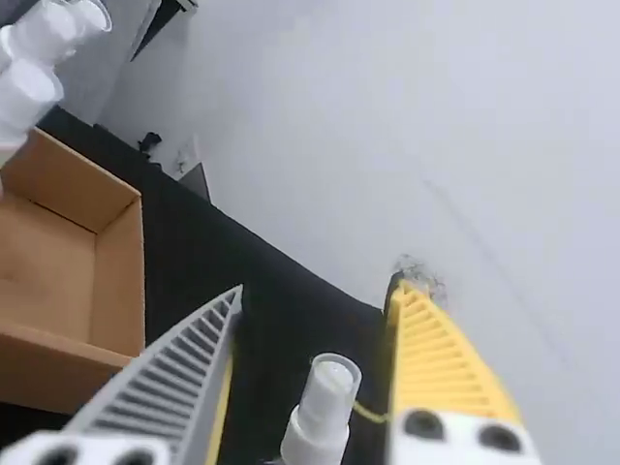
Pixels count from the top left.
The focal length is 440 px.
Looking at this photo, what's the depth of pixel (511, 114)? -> 702 millimeters
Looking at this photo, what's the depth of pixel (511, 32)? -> 727 millimeters
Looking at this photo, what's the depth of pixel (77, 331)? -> 286 millimeters
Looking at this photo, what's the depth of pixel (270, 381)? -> 441 millimeters
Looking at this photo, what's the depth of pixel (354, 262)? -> 841 millimeters
